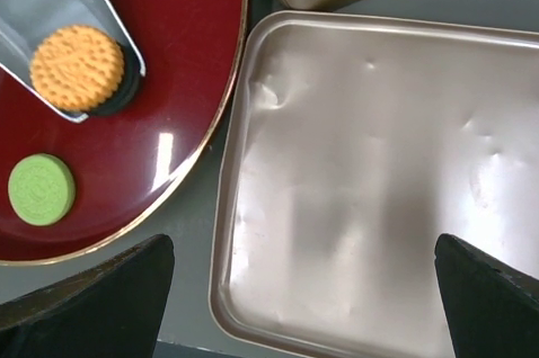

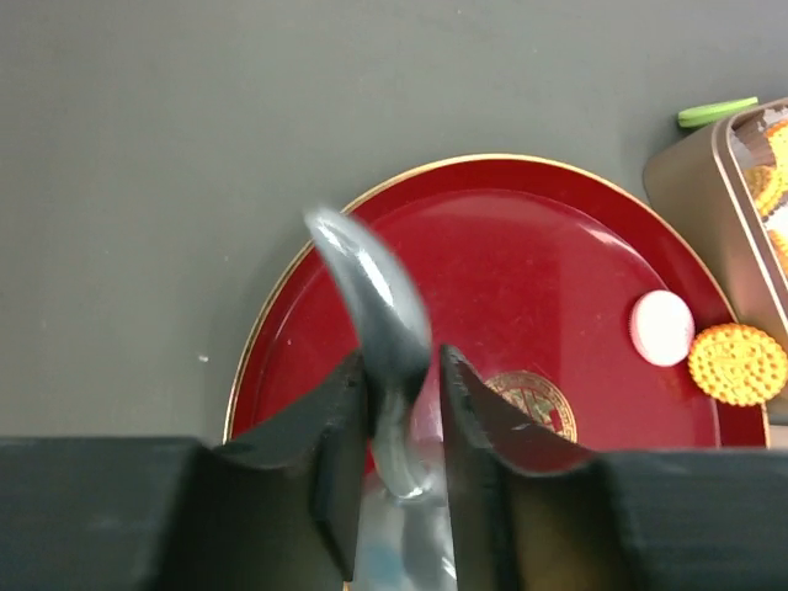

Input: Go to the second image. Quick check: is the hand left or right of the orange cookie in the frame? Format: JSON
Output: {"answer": "left"}
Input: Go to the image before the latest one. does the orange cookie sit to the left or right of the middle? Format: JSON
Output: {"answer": "left"}
